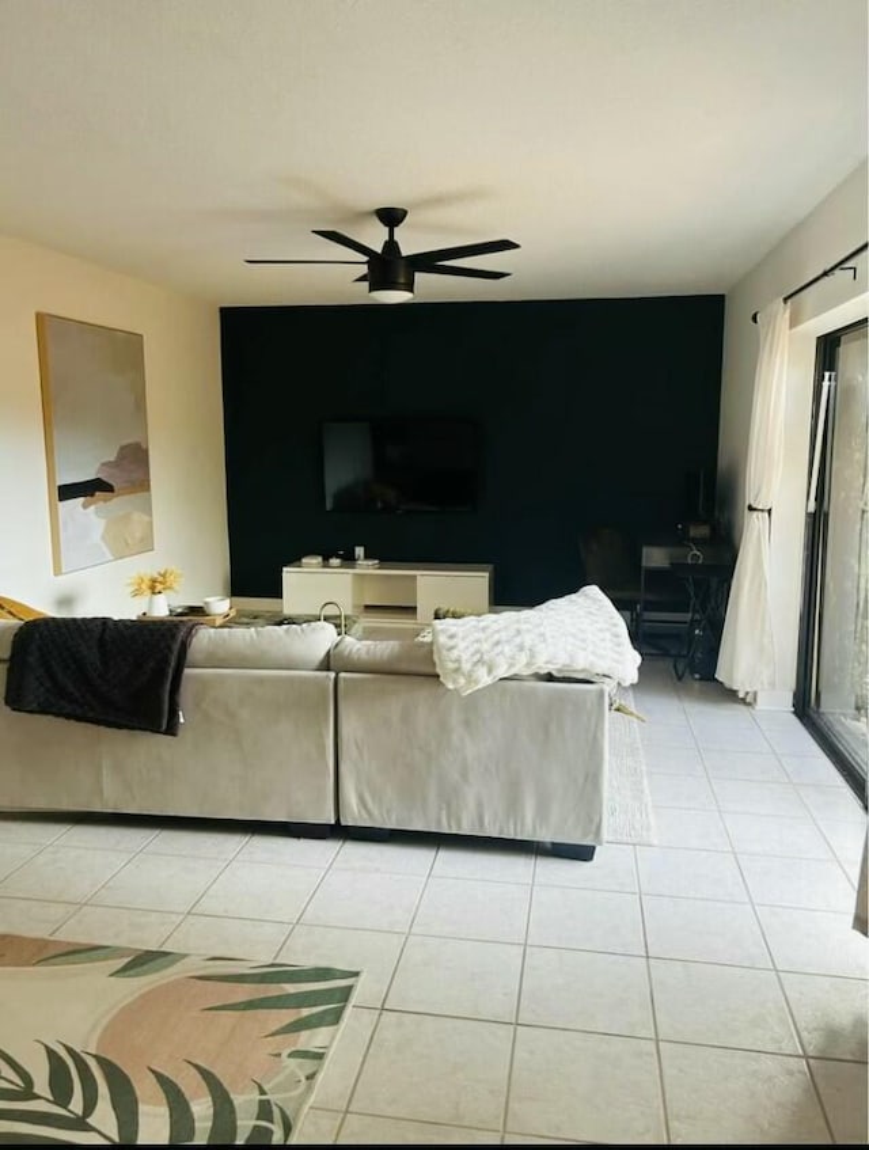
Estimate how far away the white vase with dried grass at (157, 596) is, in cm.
514.5
